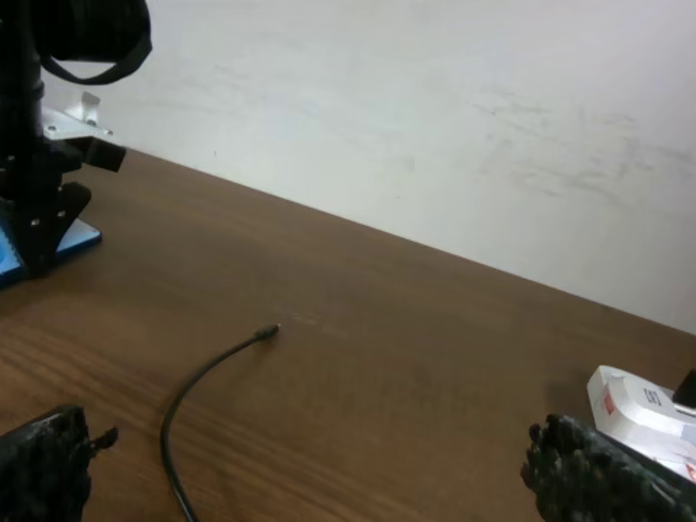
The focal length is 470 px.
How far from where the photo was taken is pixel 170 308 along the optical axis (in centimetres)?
39.1

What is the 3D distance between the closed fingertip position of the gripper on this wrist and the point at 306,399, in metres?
0.26

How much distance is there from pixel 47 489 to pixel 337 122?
56.6cm

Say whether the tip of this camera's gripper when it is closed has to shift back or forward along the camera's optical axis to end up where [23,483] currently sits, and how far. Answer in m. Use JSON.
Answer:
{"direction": "back", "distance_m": 0.023}

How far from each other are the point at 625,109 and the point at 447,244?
24.4 centimetres

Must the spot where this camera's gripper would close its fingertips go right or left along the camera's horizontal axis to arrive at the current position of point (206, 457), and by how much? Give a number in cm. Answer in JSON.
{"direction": "left", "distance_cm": 7.9}

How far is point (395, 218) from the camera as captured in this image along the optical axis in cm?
63.2

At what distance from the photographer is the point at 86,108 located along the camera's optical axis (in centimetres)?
38.5

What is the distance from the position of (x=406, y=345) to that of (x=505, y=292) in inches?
7.85

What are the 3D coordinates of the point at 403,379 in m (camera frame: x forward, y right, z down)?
(0.388, 0.045, 0.096)

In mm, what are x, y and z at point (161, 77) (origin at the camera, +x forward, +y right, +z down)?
(635, -260, -255)

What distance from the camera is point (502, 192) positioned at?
584mm

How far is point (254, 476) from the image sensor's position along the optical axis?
27.5 centimetres

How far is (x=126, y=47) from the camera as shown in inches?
12.99

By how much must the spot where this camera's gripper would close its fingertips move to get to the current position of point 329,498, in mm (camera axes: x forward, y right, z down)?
(181, -5, 105)

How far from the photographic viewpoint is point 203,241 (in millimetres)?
501

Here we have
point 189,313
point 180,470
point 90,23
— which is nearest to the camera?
point 180,470

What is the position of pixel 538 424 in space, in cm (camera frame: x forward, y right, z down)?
(37.9, 14.9, 12.8)

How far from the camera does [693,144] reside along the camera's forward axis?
0.52 meters

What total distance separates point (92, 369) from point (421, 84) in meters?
0.46

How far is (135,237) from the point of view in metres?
0.48

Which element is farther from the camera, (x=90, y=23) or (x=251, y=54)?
(x=251, y=54)

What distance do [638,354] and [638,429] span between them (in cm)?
21.5

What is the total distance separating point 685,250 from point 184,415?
22.32 inches

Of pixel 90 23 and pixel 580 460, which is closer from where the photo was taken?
pixel 580 460

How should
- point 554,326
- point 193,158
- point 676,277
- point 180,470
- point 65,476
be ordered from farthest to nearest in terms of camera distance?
point 193,158 → point 676,277 → point 554,326 → point 180,470 → point 65,476

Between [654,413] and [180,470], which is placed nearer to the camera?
[180,470]
